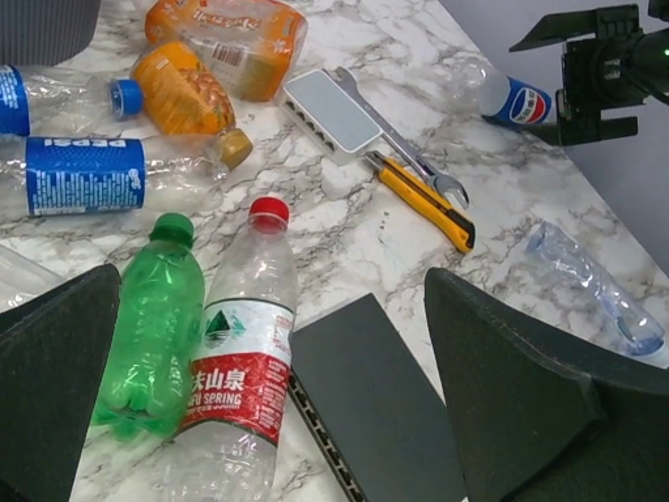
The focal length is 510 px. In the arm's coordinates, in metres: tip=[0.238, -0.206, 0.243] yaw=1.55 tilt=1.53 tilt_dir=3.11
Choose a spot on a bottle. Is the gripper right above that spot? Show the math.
Bottle: pixel (146, 383)
Where the gripper would land: (153, 435)
Error right in the image ≈ -0.011 m
Error up in the image ≈ 0.021 m
Image right, in the arm's axes = (cos(yaw), sin(yaw)) = (cos(1.55), sin(1.55)) = (0.021, 1.000)
Image up, in the arm's axes = (-sin(yaw), cos(yaw)) = (-1.000, 0.021)
Move = error right * image right + error up * image up = -0.011 * (0.021, 1.000) + 0.021 * (-1.000, 0.021) = (-0.021, -0.011) m
New position = tip + move = (0.238, -0.206) + (-0.021, -0.011) = (0.217, -0.217) m
Distance to move = sqrt((-0.021)^2 + (-0.011)^2) = 0.024 m
Lined up (within 0.02 m)? 0.024 >= 0.02, so no
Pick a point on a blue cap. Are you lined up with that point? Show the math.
Blue cap: pixel (126, 93)
Where the gripper would land: (153, 435)
Error right in the image ≈ -0.066 m
Error up in the image ≈ 0.260 m
Image right, in the arm's axes = (cos(yaw), sin(yaw)) = (cos(1.55), sin(1.55)) = (0.021, 1.000)
Image up, in the arm's axes = (-sin(yaw), cos(yaw)) = (-1.000, 0.021)
Move = error right * image right + error up * image up = -0.066 * (0.021, 1.000) + 0.260 * (-1.000, 0.021) = (-0.261, -0.061) m
New position = tip + move = (0.238, -0.206) + (-0.261, -0.061) = (-0.023, -0.267) m
Distance to move = sqrt((-0.261)^2 + (-0.061)^2) = 0.268 m
Lined up (within 0.02 m)? 0.268 >= 0.02, so no
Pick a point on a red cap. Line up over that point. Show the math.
Red cap: pixel (273, 207)
Where the gripper would land: (153, 435)
Error right in the image ≈ 0.063 m
Error up in the image ≈ 0.175 m
Image right, in the arm's axes = (cos(yaw), sin(yaw)) = (cos(1.55), sin(1.55)) = (0.021, 1.000)
Image up, in the arm's axes = (-sin(yaw), cos(yaw)) = (-1.000, 0.021)
Move = error right * image right + error up * image up = 0.063 * (0.021, 1.000) + 0.175 * (-1.000, 0.021) = (-0.174, 0.067) m
New position = tip + move = (0.238, -0.206) + (-0.174, 0.067) = (0.064, -0.139) m
Distance to move = sqrt((-0.174)^2 + 0.067^2) = 0.186 m
Lined up before the move (within 0.02 m)? 0.186 >= 0.02, so no
